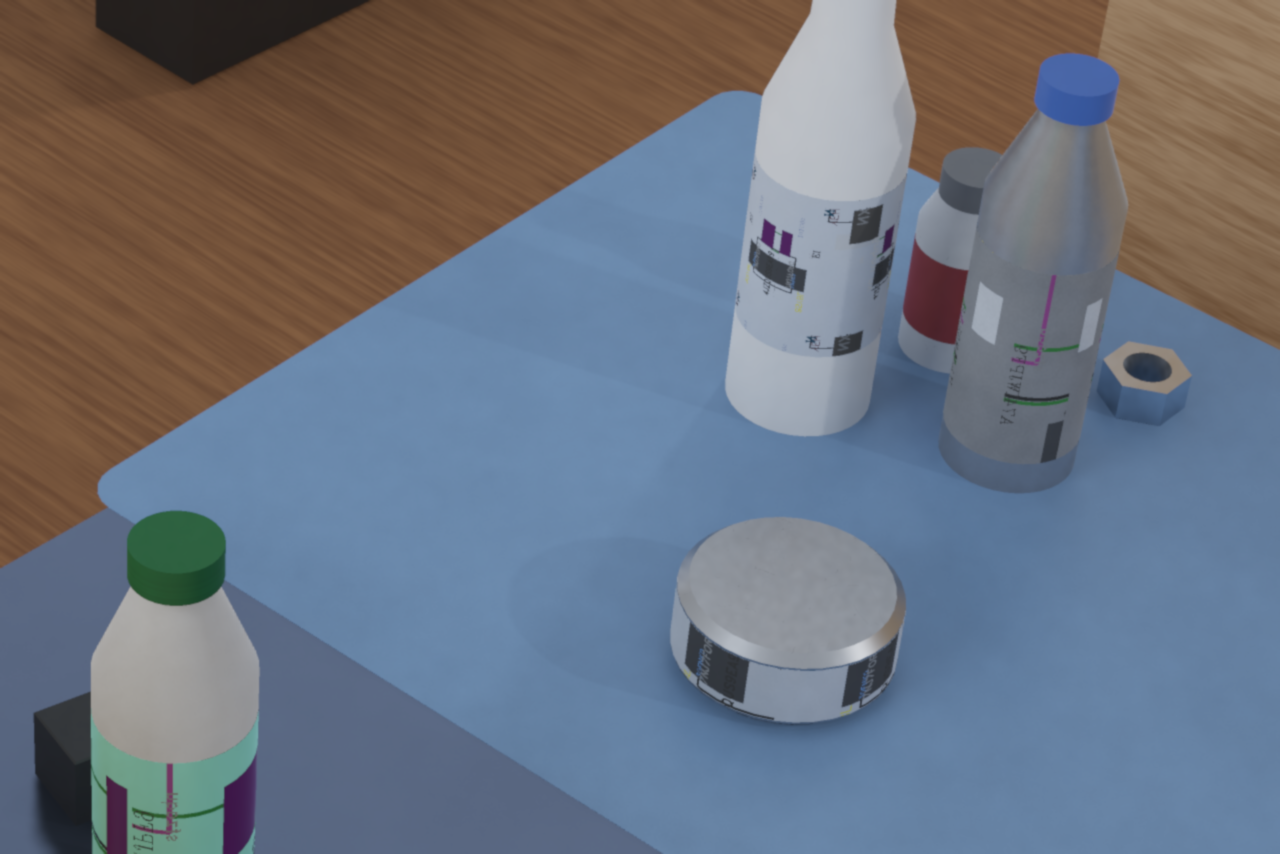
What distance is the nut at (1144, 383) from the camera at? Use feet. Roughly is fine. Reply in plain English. The nut at (1144, 383) sits about 5 ft away.
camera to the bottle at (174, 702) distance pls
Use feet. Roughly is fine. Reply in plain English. The depth is 3 ft.
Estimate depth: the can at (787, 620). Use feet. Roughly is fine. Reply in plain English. Maybe 4 ft.
